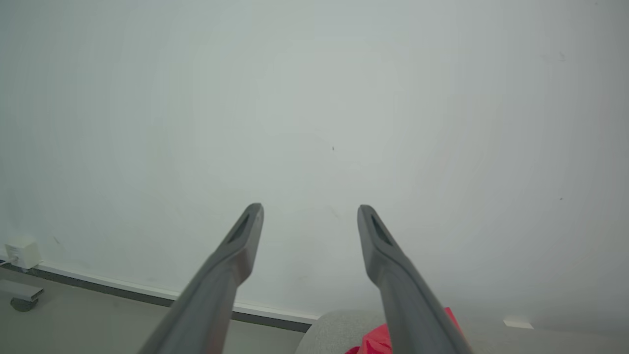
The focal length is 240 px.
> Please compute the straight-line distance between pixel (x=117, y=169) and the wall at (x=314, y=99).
The distance is about 56.7 cm.
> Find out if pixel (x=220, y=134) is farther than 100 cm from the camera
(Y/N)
N.
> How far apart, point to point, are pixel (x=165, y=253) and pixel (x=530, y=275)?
Approximately 101.2 cm.
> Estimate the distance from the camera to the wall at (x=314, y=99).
Close to 51.9 cm.
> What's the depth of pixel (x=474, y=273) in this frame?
Maybe 61.4 cm.
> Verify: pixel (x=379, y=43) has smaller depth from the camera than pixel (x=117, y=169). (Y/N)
Y.
